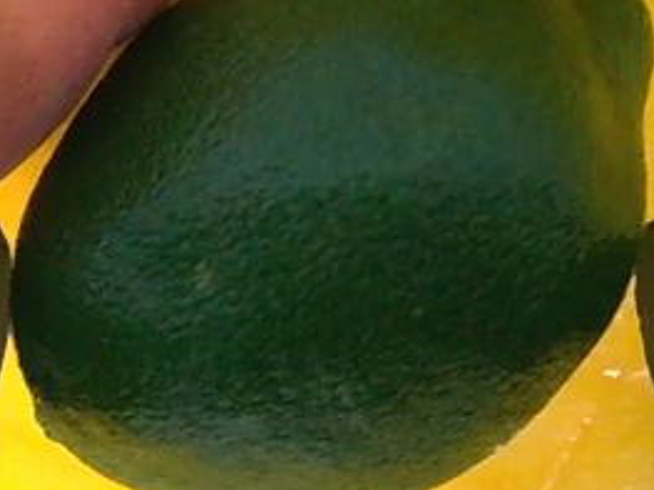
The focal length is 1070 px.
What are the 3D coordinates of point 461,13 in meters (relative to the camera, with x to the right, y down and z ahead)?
(0.015, -0.026, 0.118)

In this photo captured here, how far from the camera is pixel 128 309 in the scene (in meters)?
0.119

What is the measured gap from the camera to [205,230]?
0.379 ft

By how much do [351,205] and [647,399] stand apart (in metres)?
0.086

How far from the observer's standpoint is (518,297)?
123 mm

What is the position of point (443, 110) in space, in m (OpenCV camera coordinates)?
(0.013, -0.015, 0.115)

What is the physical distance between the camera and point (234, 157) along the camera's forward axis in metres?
0.114

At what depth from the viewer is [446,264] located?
11.9 centimetres

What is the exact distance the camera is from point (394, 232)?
0.382 ft

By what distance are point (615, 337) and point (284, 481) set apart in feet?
0.227

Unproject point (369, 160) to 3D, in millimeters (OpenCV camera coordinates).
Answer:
(5, -9, 114)

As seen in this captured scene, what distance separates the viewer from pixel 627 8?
0.457 feet

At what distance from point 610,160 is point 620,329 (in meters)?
0.055

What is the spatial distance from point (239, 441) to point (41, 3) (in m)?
0.054

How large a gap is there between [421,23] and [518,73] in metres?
0.012

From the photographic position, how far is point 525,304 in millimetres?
123

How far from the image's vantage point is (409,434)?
0.416ft
